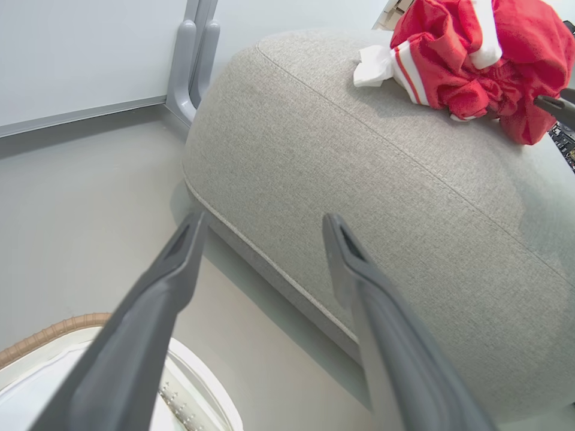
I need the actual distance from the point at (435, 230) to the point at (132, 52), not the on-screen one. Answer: Around 53.1 cm.
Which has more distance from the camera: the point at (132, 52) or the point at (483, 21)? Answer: I think the point at (132, 52).
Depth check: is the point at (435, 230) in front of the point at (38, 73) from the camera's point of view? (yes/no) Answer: yes
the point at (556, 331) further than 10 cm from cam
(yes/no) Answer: yes
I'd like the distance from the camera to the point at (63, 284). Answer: About 35.9 cm.
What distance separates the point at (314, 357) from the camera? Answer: Depth: 47.2 cm.
